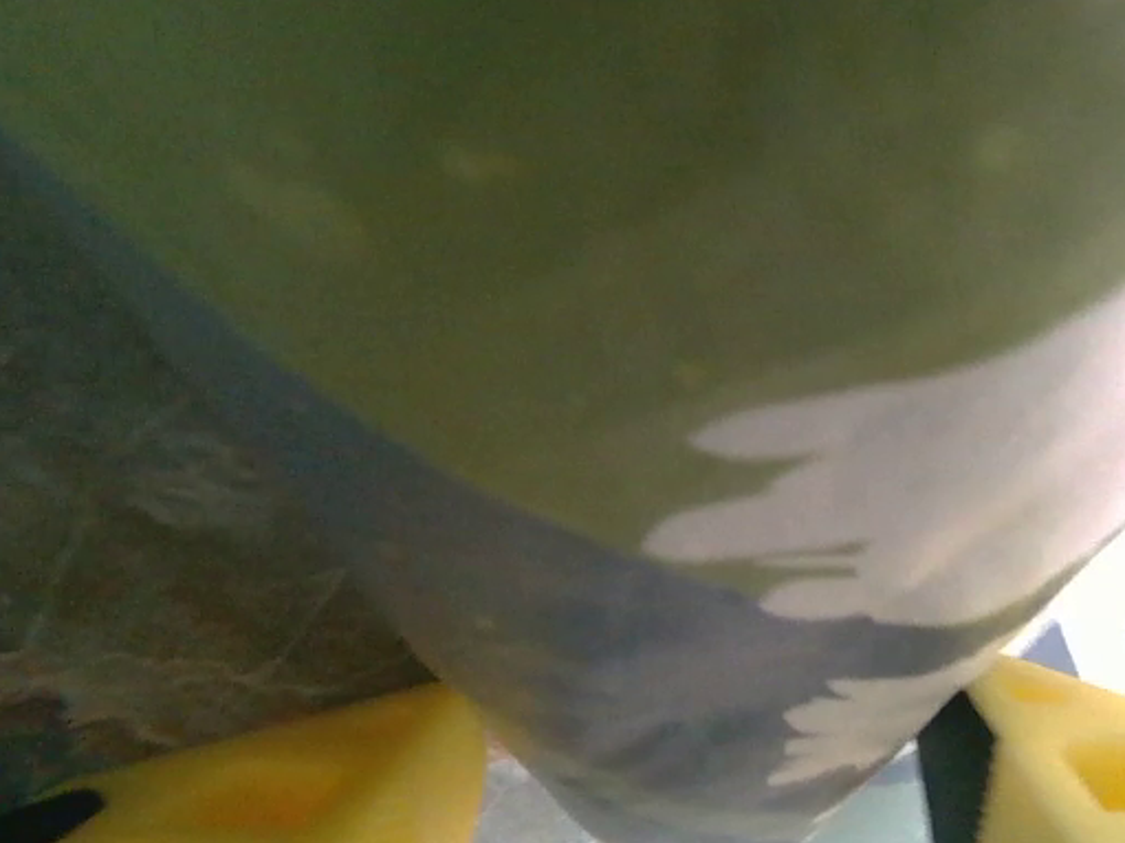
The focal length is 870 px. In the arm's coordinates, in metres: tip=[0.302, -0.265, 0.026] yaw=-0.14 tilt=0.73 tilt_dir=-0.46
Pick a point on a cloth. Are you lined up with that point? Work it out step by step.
Cloth: pixel (694, 681)
Going straight down, the gripper lands at: (693, 694)
Gap right in the image ≈ -0.009 m
Gap up in the image ≈ 0.026 m
Image right, in the arm's axes = (cos(yaw), sin(yaw)) = (cos(-0.14), sin(-0.14)) = (0.990, -0.140)
Image up, in the arm's axes = (-sin(yaw), cos(yaw)) = (0.140, 0.990)
Move = gap right × image right + gap up × image up = -0.009 × (0.990, -0.140) + 0.026 × (0.140, 0.990) = (-0.005, 0.027) m
New position = tip + move = (0.302, -0.265) + (-0.005, 0.027) = (0.297, -0.238) m
Distance to move = √((-0.005)² + 0.027²) = 0.027 m
Lined up (within 0.02 m)? 0.027 ≥ 0.02, so no
